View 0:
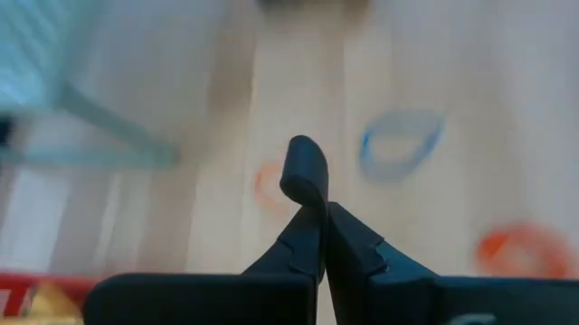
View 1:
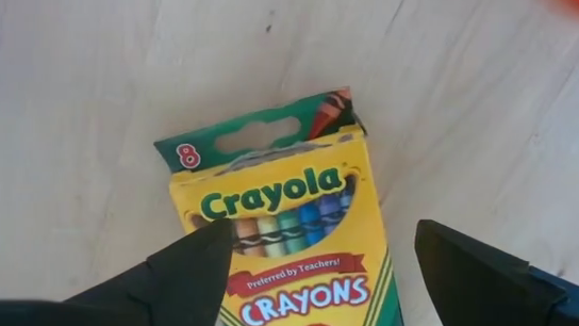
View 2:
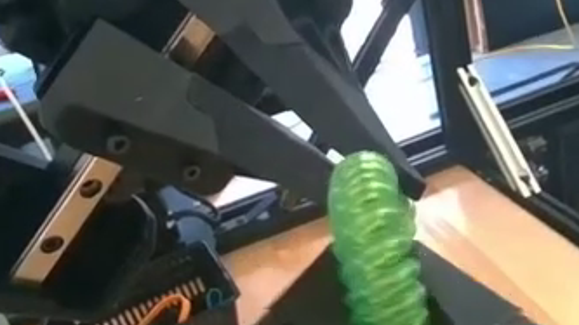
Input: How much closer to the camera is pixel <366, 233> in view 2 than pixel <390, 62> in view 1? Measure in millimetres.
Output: 37 millimetres.
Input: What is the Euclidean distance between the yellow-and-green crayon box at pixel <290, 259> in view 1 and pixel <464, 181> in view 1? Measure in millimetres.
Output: Approx. 75 millimetres.
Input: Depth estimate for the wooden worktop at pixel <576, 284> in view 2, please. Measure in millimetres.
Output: Approx. 426 millimetres.
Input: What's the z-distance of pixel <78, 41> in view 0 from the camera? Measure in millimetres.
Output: Approx. 173 millimetres.
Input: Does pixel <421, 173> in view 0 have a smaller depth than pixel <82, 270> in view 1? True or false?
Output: False.
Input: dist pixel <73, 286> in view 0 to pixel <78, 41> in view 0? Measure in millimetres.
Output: Approx. 175 millimetres.
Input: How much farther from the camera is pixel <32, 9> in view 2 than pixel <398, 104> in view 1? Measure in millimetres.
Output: 22 millimetres.
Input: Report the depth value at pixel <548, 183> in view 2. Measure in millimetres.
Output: Approx. 668 millimetres.
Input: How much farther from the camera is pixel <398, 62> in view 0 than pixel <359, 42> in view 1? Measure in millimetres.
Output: 155 millimetres.
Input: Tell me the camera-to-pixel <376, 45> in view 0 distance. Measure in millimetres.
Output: Approx. 284 millimetres.
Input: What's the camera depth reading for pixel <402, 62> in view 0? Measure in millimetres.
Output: Approx. 274 millimetres.
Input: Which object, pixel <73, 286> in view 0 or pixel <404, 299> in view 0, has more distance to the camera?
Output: Pixel <73, 286> in view 0.
